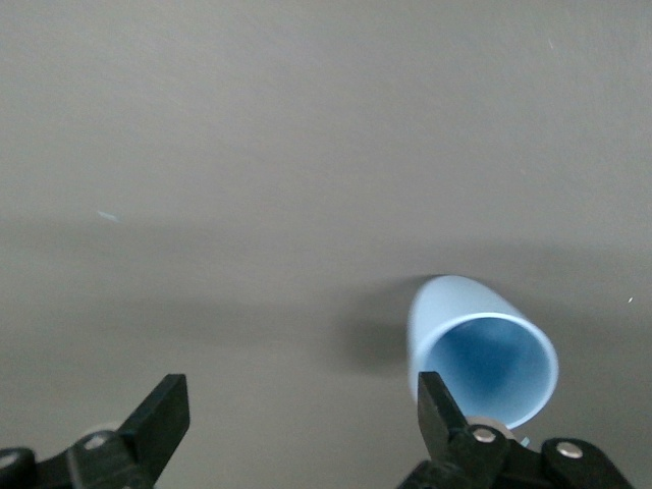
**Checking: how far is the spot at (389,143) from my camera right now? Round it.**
Somewhere near 30 cm.

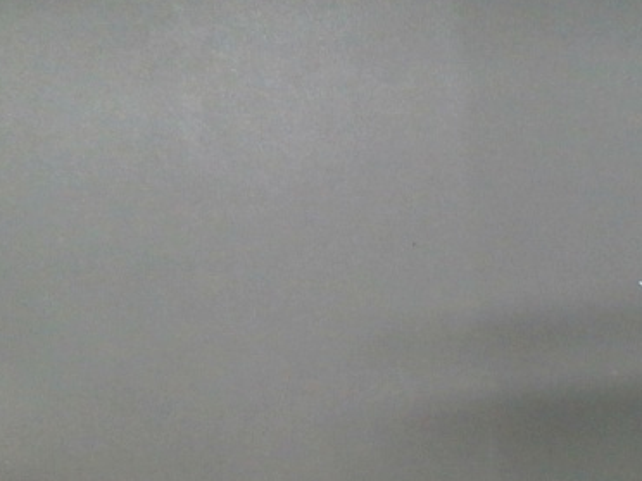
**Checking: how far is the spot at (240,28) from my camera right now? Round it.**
Somewhere near 54 cm.

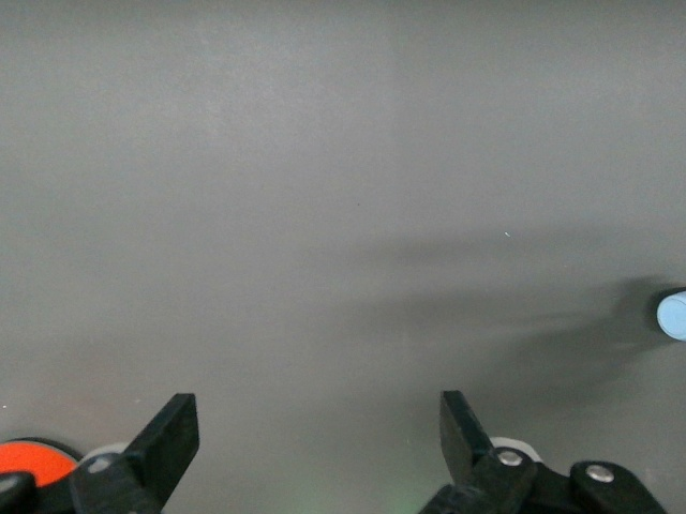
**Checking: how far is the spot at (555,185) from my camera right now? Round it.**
Somewhere near 51 cm.

